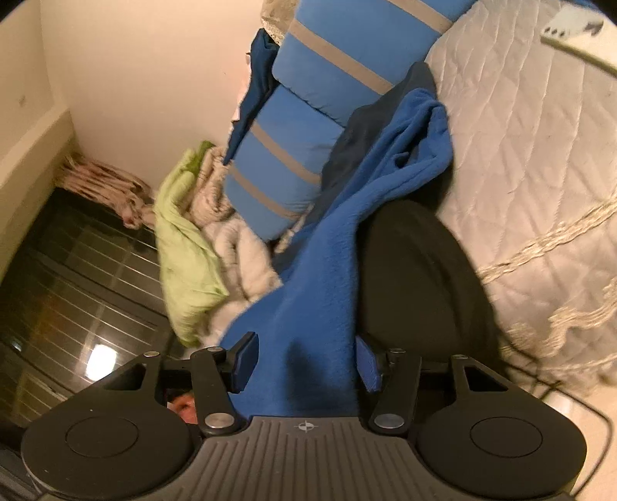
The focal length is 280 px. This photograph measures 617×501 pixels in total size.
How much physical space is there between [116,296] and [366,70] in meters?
2.187

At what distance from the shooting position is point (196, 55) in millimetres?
910

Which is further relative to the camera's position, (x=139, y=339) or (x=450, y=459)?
(x=139, y=339)

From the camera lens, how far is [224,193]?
1112 mm

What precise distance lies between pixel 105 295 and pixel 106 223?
2.049ft

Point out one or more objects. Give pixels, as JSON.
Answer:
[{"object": "fleece", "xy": [308, 308]}]

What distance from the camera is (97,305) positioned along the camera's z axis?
71.93 inches

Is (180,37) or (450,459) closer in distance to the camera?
(450,459)

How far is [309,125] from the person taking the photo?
743 millimetres

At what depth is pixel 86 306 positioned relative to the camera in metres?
1.791

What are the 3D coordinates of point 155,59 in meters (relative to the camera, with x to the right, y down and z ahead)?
(-0.696, -0.983, 0.934)

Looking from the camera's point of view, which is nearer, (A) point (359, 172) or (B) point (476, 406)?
(B) point (476, 406)

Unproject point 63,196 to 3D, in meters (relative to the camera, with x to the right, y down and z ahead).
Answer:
(-2.094, -0.643, 1.779)

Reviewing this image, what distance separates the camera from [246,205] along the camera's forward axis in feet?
3.467

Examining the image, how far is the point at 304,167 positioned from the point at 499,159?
0.687 metres

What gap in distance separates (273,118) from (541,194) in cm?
79.1

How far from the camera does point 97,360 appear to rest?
5.669 ft

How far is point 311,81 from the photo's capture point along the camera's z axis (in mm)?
632
